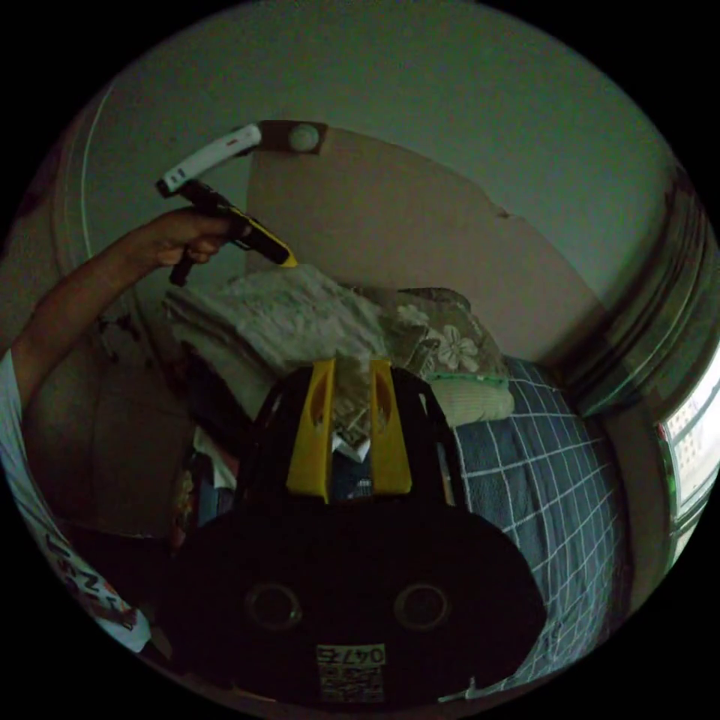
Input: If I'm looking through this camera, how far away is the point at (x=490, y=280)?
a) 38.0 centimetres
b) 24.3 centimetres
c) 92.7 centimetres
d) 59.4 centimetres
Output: d
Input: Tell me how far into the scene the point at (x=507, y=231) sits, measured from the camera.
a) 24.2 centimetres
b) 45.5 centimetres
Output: b
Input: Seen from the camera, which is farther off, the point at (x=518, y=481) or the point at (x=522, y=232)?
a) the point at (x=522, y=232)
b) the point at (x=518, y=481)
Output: a
